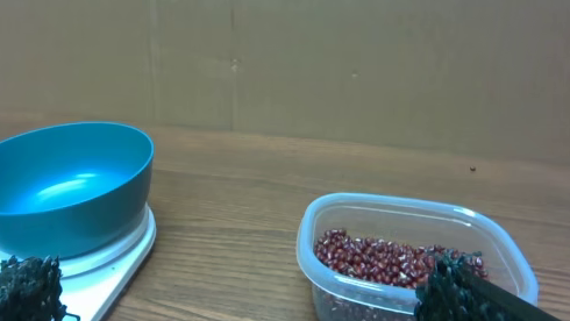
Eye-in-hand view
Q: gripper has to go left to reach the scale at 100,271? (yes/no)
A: Yes.
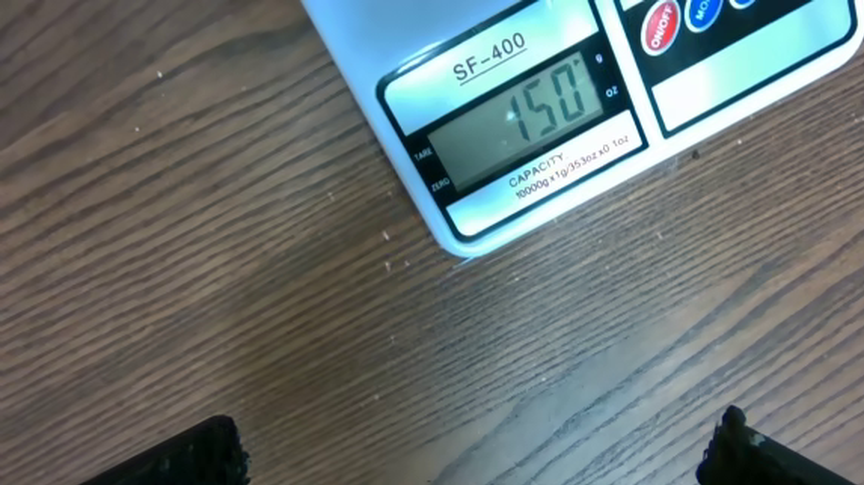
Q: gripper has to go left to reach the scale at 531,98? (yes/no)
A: No.
